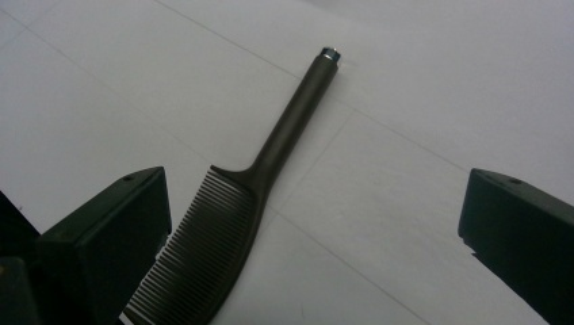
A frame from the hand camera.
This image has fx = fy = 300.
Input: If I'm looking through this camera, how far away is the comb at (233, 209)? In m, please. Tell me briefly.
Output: The estimated depth of the comb at (233, 209) from the camera is 0.19 meters.
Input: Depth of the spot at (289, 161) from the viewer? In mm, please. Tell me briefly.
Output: From where the picture was taken, the spot at (289, 161) is about 204 millimeters away.
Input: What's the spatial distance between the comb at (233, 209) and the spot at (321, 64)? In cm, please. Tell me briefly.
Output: The distance separating the comb at (233, 209) and the spot at (321, 64) is roughly 12 centimeters.
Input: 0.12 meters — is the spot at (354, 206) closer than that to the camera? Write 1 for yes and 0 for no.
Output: 0
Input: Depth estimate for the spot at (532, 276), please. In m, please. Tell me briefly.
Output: The depth of the spot at (532, 276) is 0.07 meters.
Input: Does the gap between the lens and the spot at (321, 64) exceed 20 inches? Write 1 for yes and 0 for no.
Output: 0
